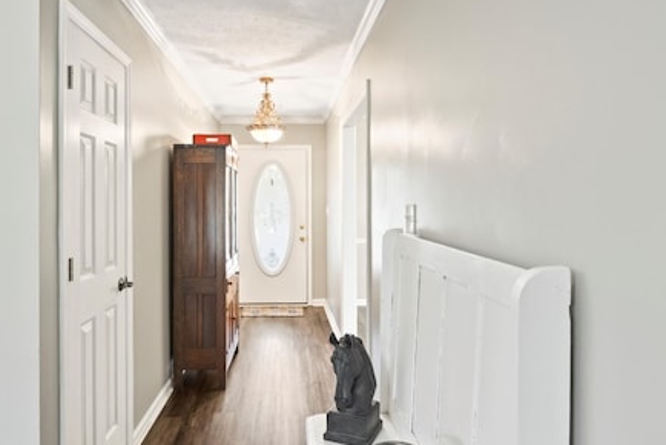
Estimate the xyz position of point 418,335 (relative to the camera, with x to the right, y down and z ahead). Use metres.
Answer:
(0.27, 0.37, 1.56)

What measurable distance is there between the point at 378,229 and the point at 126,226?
1.44m

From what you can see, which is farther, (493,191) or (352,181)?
(352,181)

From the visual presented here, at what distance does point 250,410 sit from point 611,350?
9.24 feet

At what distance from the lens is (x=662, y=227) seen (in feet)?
2.30

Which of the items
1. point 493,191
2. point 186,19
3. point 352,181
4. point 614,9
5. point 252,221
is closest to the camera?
point 614,9

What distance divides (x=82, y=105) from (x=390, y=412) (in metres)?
1.84

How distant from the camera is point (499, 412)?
99 cm

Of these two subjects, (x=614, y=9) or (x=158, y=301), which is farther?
(x=158, y=301)

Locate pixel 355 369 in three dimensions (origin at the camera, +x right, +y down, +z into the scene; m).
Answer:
(0.08, 0.53, 1.71)

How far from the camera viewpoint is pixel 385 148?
2583 millimetres

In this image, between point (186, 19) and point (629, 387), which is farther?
point (186, 19)

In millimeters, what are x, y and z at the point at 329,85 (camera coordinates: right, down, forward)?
(-48, -1369, 4620)

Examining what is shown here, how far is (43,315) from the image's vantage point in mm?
1693

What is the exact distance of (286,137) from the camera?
6.25m

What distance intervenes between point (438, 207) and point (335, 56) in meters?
2.43

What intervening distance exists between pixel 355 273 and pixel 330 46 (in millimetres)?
2139

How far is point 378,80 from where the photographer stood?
2743 millimetres

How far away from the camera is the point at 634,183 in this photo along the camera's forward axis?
2.45 ft

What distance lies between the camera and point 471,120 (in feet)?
4.54

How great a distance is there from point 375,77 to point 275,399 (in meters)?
2.33

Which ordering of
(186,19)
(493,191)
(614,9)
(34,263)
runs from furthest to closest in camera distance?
(186,19) → (34,263) → (493,191) → (614,9)

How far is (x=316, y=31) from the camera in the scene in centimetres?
320
